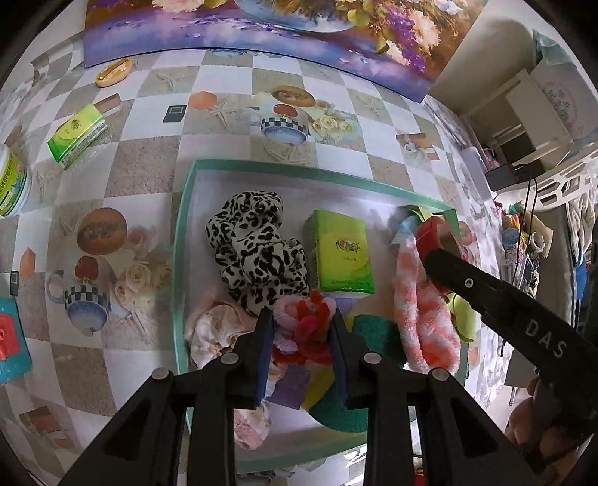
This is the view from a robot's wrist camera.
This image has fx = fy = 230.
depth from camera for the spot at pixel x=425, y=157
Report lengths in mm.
approx. 283 millimetres
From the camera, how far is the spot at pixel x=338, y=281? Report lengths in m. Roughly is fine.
approx. 0.15 metres
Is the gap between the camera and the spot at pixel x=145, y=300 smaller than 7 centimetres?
no
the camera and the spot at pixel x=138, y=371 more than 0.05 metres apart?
yes
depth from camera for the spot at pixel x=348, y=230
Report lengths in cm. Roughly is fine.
approx. 17 centimetres
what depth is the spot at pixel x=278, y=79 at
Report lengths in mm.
approx. 218 millimetres
